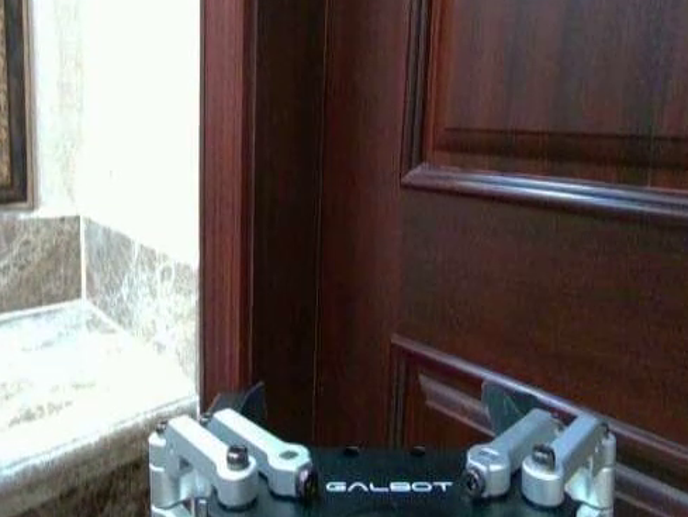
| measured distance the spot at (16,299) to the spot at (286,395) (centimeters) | 47.4 |
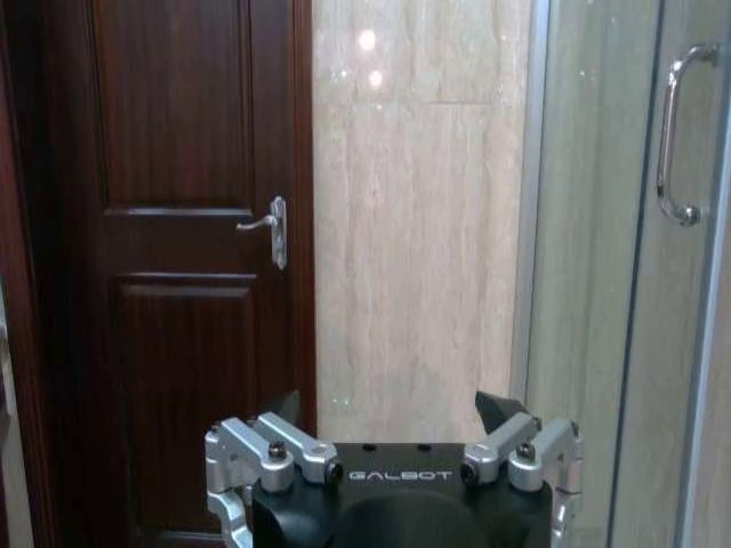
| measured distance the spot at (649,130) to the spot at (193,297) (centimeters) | 107.5 |
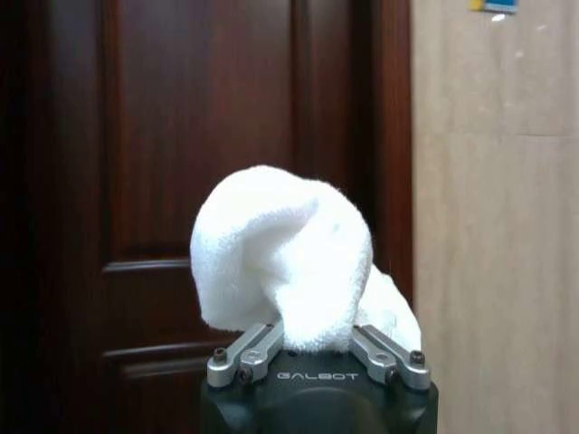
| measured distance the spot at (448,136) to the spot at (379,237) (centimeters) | 22.1 |
